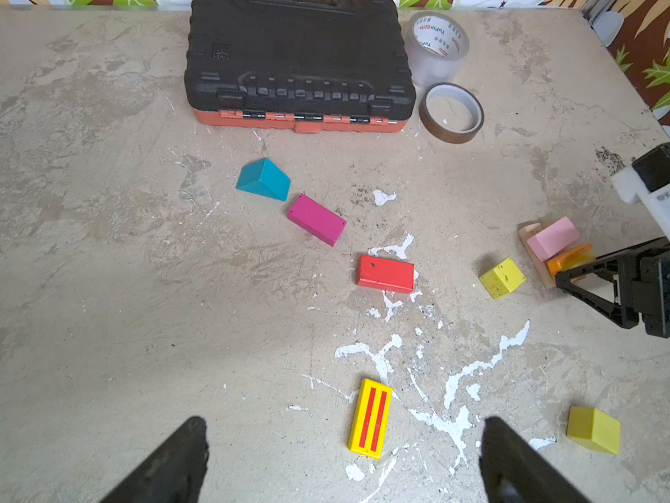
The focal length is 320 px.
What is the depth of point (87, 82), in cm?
37.6
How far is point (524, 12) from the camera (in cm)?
59.8
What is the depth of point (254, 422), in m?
0.281
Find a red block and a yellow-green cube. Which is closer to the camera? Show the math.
Red block: pixel (385, 274), depth ≈ 33.7 cm
Yellow-green cube: pixel (594, 428), depth ≈ 30.2 cm
Compare the depths: 30.2 < 33.7
Closer: yellow-green cube
